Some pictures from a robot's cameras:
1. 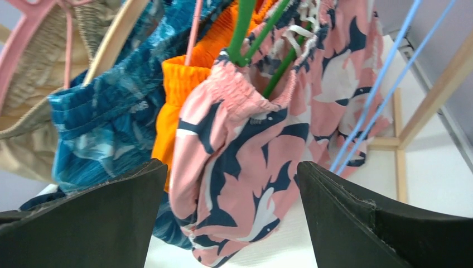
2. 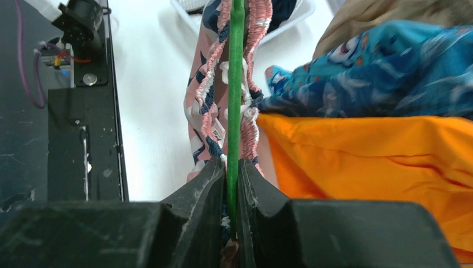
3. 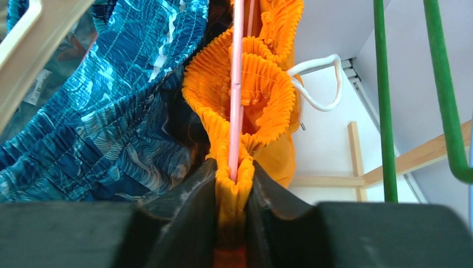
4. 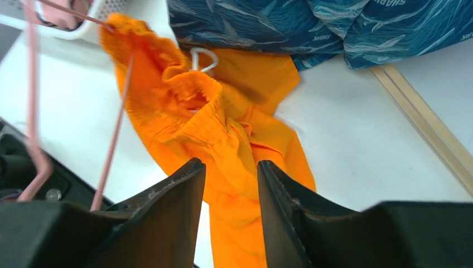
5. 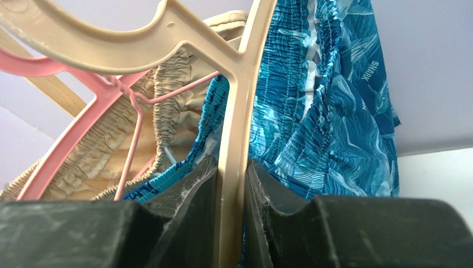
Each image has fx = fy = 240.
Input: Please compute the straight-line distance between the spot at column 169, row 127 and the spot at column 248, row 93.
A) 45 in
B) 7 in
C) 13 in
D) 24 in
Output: B) 7 in
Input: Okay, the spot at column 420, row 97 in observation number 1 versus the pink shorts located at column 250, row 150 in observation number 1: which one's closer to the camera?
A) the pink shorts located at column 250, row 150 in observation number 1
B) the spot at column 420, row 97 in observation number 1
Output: A) the pink shorts located at column 250, row 150 in observation number 1
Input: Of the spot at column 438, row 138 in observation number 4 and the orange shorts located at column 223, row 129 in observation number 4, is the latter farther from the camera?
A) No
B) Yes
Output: A) No
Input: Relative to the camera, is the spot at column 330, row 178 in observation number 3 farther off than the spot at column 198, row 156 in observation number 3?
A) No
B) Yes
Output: B) Yes
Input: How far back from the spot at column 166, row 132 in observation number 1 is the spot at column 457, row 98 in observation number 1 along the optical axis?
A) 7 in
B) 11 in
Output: B) 11 in
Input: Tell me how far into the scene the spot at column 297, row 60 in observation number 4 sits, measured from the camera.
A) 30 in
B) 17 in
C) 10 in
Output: B) 17 in
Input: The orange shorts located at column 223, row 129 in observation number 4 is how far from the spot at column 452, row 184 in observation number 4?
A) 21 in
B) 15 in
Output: B) 15 in
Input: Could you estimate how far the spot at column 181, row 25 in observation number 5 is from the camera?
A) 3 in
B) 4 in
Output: B) 4 in
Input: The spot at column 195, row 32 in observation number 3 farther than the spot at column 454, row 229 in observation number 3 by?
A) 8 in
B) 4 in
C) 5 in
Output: C) 5 in
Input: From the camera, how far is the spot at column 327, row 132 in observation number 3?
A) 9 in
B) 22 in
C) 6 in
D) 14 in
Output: B) 22 in
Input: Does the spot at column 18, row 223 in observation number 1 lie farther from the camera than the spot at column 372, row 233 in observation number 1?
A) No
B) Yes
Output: A) No
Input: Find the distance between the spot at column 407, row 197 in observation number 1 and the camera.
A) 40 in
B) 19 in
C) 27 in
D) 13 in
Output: B) 19 in
